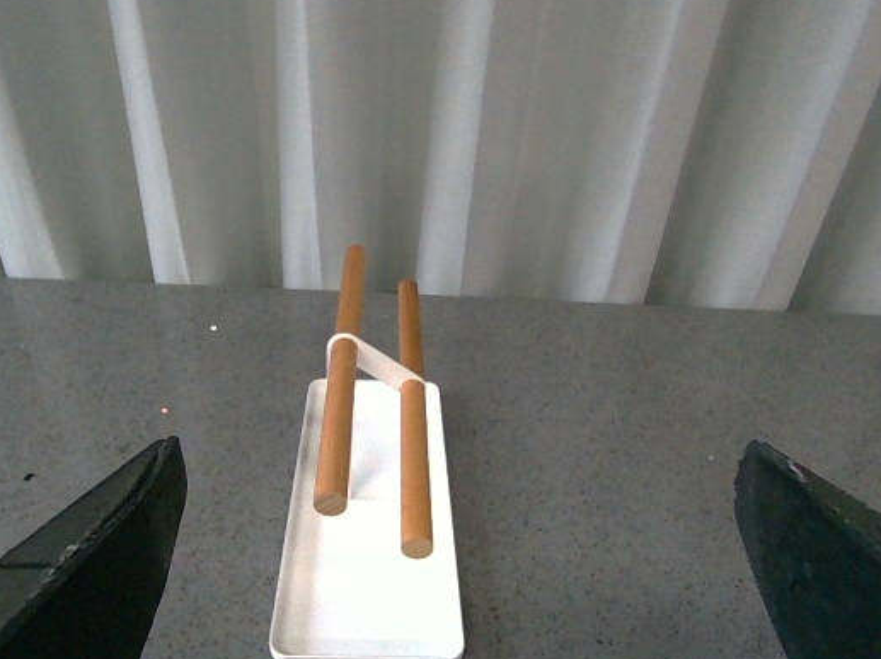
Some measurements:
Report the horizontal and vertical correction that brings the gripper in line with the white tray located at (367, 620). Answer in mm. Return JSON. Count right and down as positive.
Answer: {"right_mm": -23, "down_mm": 266}
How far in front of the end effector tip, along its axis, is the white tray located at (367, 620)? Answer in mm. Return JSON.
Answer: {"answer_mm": 170}
